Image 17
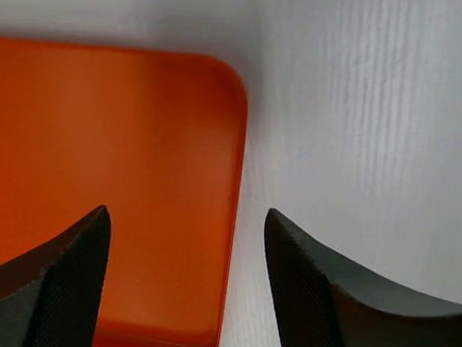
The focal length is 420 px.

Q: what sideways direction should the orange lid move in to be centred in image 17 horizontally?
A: Right
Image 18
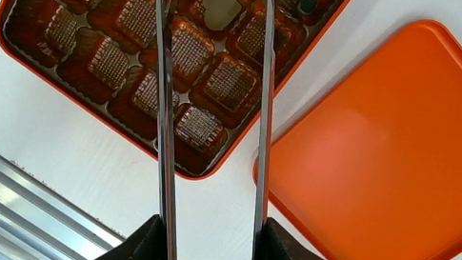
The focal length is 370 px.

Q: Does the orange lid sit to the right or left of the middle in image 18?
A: Right
